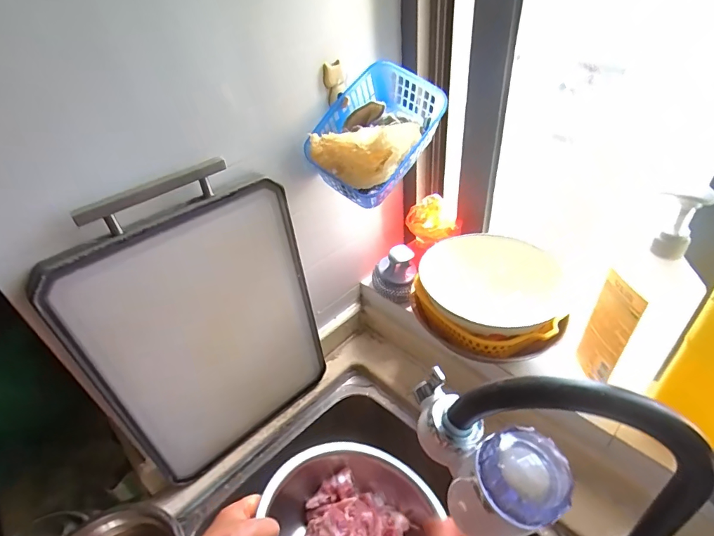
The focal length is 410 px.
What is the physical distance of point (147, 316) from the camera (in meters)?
0.445

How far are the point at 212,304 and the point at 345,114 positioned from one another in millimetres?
296

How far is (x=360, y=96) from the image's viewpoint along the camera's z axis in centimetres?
55.6

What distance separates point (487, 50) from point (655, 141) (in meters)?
0.487

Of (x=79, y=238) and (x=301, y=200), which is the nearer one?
(x=79, y=238)

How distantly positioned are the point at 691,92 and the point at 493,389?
2.640ft

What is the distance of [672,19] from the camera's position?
70.7cm

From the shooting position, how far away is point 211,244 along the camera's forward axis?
0.460 meters

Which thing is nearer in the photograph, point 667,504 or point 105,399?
point 667,504

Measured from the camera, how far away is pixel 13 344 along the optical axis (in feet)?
1.514

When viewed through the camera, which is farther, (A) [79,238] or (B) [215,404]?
(B) [215,404]

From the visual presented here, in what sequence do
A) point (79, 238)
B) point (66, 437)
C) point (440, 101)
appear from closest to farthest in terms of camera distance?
point (79, 238)
point (440, 101)
point (66, 437)

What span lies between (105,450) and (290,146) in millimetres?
521

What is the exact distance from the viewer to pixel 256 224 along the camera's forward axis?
0.491 m

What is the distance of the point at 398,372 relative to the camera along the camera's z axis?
695mm

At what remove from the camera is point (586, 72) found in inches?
30.91

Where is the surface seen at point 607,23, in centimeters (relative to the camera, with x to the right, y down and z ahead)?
(44.3, -43.1, 72.5)

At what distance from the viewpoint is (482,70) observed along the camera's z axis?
0.548m

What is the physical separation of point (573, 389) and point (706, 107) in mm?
794

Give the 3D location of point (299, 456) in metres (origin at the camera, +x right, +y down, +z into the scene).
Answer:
(-0.074, 0.242, 0.528)

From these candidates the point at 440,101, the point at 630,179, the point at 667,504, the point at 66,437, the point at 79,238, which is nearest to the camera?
the point at 667,504

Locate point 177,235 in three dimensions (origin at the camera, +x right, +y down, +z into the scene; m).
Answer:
(-0.187, -0.033, 0.427)
